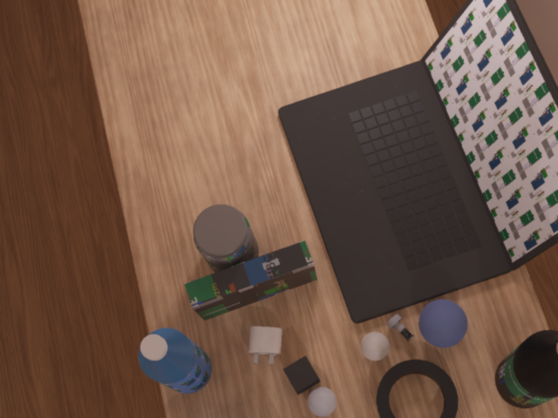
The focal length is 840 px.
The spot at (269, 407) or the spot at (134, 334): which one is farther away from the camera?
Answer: Farther: the spot at (134, 334)
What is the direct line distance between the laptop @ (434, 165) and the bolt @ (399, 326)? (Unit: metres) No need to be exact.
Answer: About 0.25 m.
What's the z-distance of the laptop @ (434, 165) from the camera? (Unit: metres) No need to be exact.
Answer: Roughly 1.25 m.
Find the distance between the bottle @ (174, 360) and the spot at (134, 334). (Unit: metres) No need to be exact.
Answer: roughly 0.86 m
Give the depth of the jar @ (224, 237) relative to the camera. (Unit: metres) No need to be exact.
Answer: 1.13 m.
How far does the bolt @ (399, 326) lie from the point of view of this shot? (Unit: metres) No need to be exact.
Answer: 1.18 m.
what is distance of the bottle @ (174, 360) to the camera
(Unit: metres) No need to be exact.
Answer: Depth: 1.03 m.
